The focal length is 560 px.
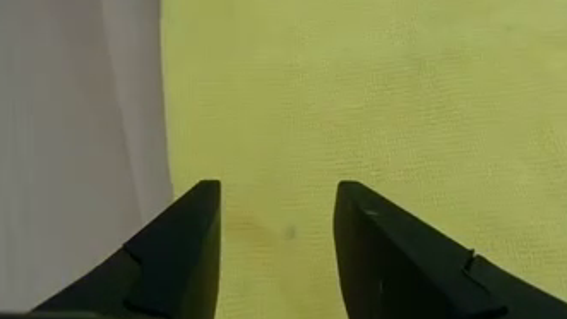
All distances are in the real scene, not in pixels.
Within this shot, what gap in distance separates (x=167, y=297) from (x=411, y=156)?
0.160 meters

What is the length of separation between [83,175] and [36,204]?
0.072 feet

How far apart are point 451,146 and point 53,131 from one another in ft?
0.522

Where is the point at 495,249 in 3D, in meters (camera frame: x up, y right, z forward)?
(-0.030, 0.072, 0.199)

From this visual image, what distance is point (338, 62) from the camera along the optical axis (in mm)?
222

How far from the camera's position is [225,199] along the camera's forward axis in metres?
0.211

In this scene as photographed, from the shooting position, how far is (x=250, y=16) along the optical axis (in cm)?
23.2

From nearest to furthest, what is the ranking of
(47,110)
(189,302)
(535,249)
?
(189,302) → (535,249) → (47,110)

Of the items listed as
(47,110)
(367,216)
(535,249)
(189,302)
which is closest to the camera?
(189,302)

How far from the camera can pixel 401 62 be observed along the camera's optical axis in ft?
0.722

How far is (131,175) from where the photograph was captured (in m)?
0.218

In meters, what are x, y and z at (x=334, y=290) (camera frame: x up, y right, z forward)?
(-0.045, 0.017, 0.199)

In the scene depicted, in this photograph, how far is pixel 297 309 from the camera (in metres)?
0.199

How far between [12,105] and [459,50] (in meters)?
0.188

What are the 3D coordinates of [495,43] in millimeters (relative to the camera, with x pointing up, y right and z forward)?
(45, 81, 219)

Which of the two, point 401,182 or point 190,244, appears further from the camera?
point 401,182

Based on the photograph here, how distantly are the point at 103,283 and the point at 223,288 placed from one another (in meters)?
0.142

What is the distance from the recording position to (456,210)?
203mm

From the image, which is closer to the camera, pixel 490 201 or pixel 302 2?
pixel 490 201

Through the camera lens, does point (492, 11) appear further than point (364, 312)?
Yes

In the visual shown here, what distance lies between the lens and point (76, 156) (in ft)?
0.728

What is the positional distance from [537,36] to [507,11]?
0.049ft

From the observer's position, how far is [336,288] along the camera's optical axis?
200 mm
